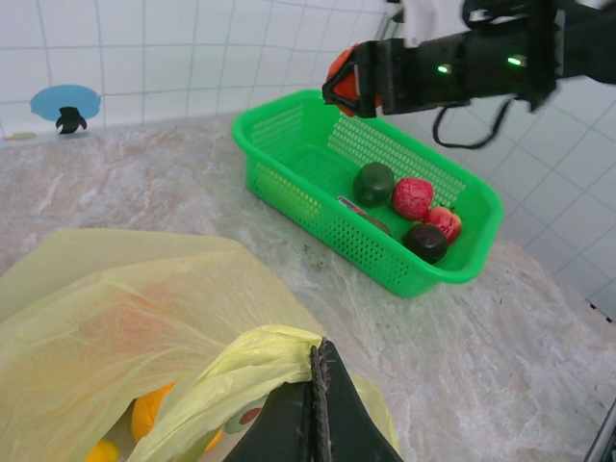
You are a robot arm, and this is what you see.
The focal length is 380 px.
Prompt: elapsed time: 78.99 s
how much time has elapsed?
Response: 78.99 s

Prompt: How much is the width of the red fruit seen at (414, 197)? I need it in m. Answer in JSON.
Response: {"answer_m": 0.059}

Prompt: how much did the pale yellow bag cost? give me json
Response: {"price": null, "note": "can't tell what it cost from a photo"}

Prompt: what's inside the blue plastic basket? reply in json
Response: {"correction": "the basket is green, not blue", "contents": "some red and dark, roundish fruit"}

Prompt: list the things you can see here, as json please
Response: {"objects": ["green basket", "red fruits", "dark roundish fruits", "pale yellow bag", "orange and yellow items in the bag", "black robot arm holding a reddish-orange item", "black gripper fingers", "blue oval thing on the wall", "white tiled wall", "stone-look countertop"]}

